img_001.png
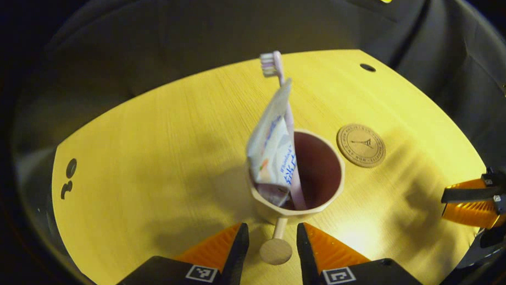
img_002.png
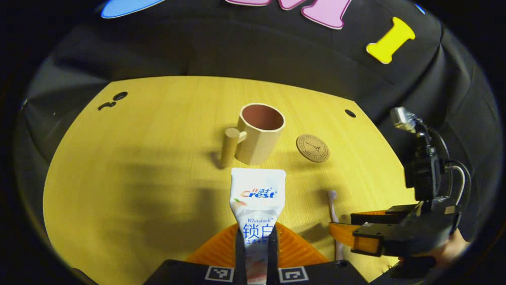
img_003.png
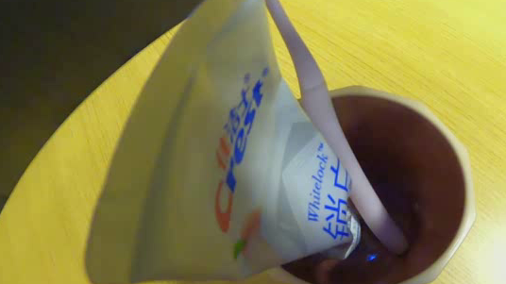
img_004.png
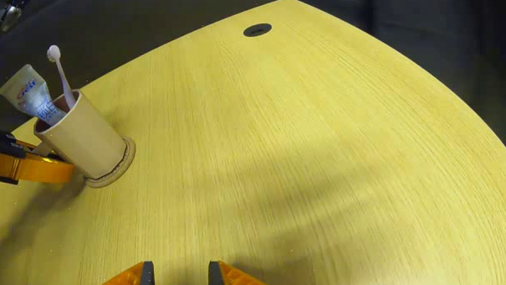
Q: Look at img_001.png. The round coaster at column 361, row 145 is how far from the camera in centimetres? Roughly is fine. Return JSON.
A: {"result_cm": 24}
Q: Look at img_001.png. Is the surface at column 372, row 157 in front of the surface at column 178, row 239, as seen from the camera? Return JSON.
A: {"result": false}
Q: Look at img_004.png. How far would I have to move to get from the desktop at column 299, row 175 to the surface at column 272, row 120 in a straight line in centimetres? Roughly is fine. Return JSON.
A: {"result_cm": 9}
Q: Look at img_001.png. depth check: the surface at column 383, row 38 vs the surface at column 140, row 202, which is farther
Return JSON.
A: {"result": "surface at column 383, row 38"}
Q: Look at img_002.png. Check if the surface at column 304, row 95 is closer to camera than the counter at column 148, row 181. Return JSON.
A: {"result": false}
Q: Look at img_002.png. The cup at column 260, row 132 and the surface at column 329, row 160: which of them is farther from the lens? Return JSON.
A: {"result": "surface at column 329, row 160"}
